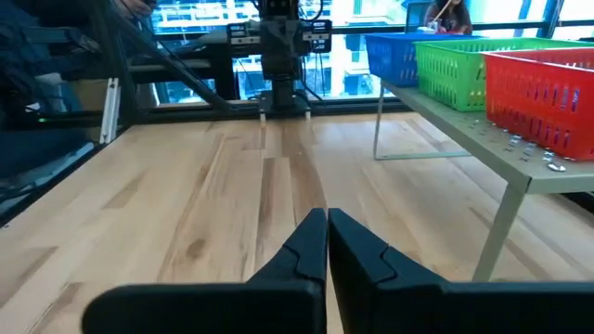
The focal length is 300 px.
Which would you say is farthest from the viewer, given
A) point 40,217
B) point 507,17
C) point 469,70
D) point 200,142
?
point 507,17

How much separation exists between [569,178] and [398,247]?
0.568 ft

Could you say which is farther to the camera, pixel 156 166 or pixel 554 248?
pixel 156 166

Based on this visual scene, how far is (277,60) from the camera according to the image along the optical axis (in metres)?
0.65

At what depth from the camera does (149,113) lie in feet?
2.34

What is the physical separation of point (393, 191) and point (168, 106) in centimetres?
61.6

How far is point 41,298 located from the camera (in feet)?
0.89

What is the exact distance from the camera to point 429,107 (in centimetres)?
31.1

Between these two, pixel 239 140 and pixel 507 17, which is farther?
pixel 507 17

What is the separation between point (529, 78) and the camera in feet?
0.69

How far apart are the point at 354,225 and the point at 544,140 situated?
0.21 meters

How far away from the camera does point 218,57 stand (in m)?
1.15

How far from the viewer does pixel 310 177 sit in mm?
461

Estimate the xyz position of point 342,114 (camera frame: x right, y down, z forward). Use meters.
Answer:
(0.098, -0.128, 0.738)

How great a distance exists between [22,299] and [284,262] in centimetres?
33.9

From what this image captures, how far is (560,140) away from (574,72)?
0.04 m

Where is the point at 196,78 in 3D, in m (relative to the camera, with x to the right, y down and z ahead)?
(-0.244, -0.202, 0.685)

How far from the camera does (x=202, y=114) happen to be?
2.346 ft

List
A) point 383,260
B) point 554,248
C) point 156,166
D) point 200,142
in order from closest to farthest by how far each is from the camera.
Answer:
point 383,260 < point 554,248 < point 156,166 < point 200,142

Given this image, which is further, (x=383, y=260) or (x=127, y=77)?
(x=127, y=77)

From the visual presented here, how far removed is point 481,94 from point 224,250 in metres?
0.30

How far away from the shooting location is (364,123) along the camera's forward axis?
0.67 meters

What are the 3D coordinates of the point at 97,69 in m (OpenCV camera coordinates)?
(-0.453, -0.215, 0.656)
